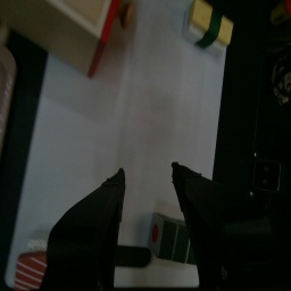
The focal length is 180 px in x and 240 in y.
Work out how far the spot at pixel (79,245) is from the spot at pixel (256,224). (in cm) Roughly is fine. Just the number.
7
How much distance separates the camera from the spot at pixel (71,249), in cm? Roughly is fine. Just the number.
7
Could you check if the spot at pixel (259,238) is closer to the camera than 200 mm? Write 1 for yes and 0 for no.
1
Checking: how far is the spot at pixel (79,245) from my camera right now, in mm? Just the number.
69
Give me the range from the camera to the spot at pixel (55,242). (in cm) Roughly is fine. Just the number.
7
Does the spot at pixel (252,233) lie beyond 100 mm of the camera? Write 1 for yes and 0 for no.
0
